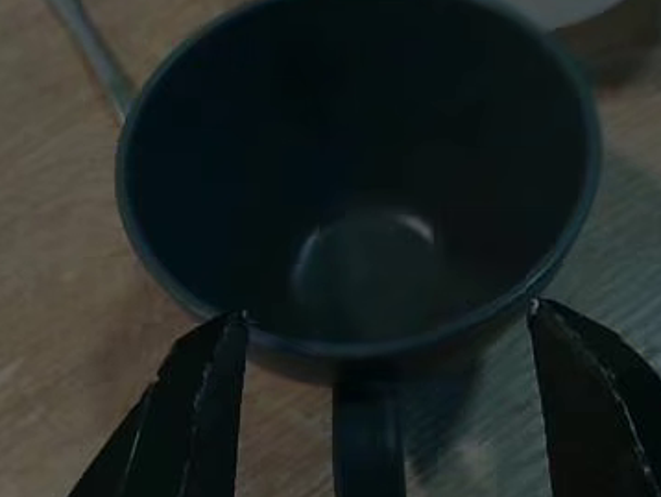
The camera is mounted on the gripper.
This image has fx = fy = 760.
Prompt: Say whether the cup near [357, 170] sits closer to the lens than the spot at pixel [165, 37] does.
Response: Yep.

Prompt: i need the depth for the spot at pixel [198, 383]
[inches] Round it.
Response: 3 inches.

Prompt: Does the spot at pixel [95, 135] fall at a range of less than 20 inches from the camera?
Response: Yep.

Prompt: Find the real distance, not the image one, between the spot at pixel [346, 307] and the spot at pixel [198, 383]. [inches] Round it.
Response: 4 inches.

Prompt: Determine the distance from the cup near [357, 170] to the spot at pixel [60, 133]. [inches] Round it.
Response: 4 inches.

